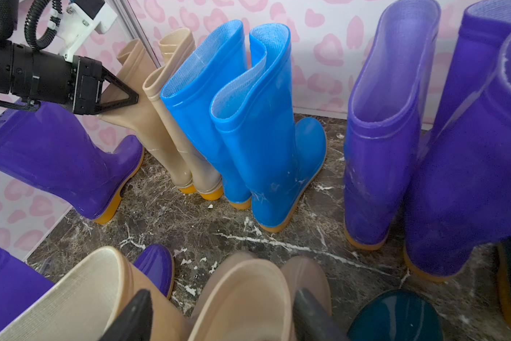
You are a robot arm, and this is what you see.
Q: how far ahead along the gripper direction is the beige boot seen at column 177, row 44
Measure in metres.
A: 0.353 m
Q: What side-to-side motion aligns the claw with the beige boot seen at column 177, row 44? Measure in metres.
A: Left 0.069 m
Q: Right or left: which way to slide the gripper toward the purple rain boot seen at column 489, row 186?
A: Right
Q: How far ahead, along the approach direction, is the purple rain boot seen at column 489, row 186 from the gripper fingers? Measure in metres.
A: 0.096 m
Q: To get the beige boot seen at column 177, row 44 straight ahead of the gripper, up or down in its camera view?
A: Up
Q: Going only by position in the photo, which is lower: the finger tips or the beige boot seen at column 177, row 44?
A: The finger tips
